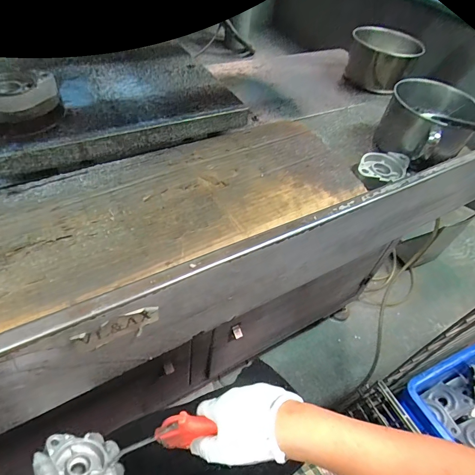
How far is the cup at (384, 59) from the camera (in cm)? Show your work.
Opposite edges: (351, 34), (425, 51)
True span ≈ 15.8 cm
Apparent span = √((425 − 351)² + (51 − 34)²) = 76 px
Focal length ≈ 340 px
Distance = focal length × true span ÷ apparent span = 340 × 15.8 ÷ 76 = 70.7 cm
